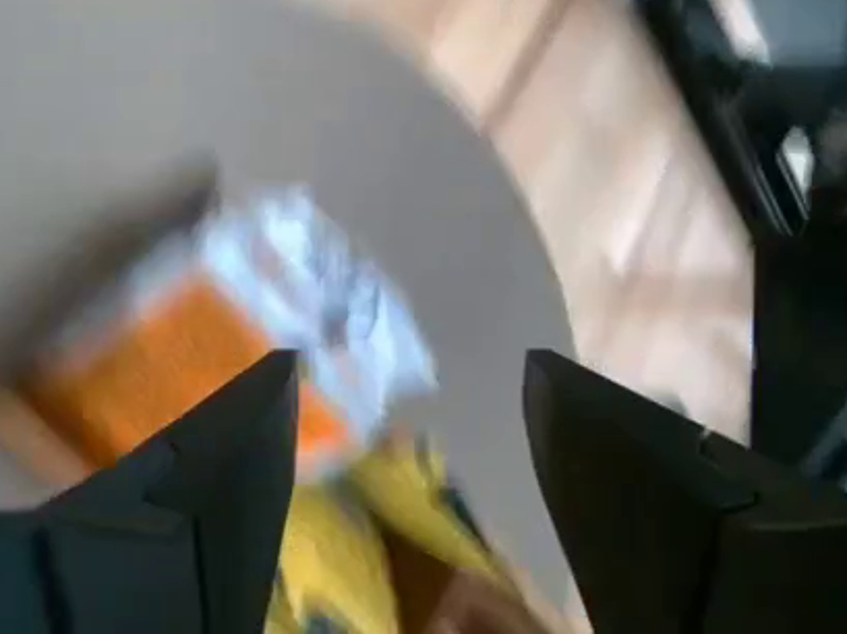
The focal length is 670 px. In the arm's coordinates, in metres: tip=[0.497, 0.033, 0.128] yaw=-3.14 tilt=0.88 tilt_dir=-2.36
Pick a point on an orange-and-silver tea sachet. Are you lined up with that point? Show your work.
Orange-and-silver tea sachet: at (183, 349)
Going straight down, the gripper lands at: (120, 399)
Offset right in the image ≈ -0.012 m, after correcting for the viewing angle (in raw pixels, the point is right of the landing spot)
Offset up in the image ≈ 0.009 m
Image right, in the arm's axes = (cos(yaw), sin(yaw)) = (cos(-3.14), sin(-3.14)) = (-1.000, -0.002)
Image up, in the arm's axes = (-sin(yaw), cos(yaw)) = (0.002, -1.000)
Move = offset right · image right + offset up · image up = -0.012 · (-1.000, -0.002) + 0.009 · (0.002, -1.000) = (0.012, -0.009) m
Target = tip + move = (0.497, 0.033) + (0.012, -0.009) = (0.509, 0.024) m
Length of the move = √(0.012² + (-0.009)²) = 0.015 m
Lined up (within 0.02 m)? 0.015 < 0.02, so yes
